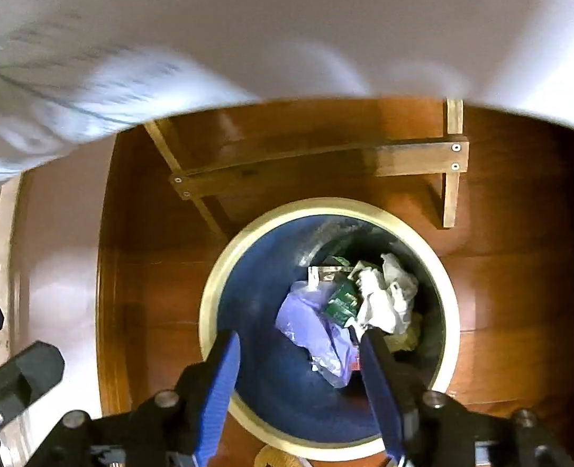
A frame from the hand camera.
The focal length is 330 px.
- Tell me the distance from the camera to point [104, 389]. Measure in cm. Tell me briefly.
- Around 56.1 cm.
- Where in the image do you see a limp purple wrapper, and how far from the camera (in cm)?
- [322, 330], 38.8 cm
